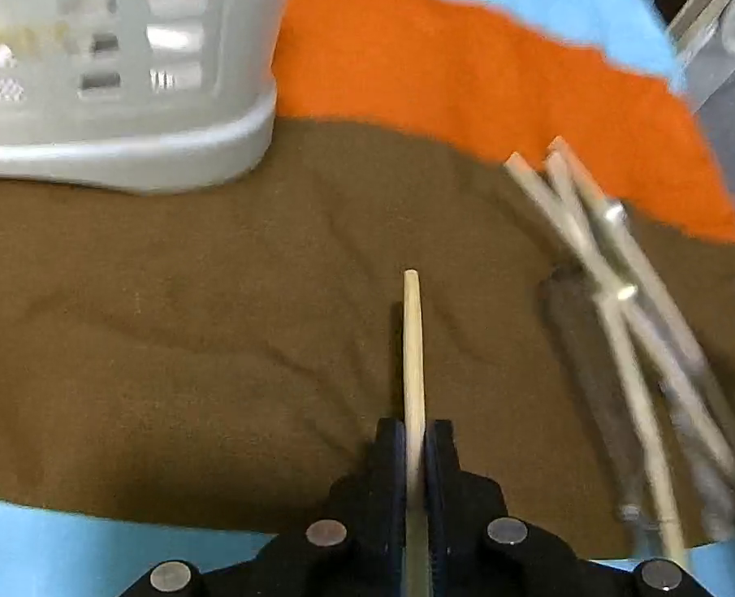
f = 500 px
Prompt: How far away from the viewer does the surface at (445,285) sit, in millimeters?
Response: Around 166 millimeters

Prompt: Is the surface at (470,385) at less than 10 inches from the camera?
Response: Yep

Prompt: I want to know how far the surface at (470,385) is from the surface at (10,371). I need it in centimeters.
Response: Around 13.8 centimeters

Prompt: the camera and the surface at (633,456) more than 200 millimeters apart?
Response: Nope

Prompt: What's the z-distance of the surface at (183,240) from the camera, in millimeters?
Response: Around 151 millimeters

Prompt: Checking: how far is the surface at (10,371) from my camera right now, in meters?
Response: Around 0.115 meters

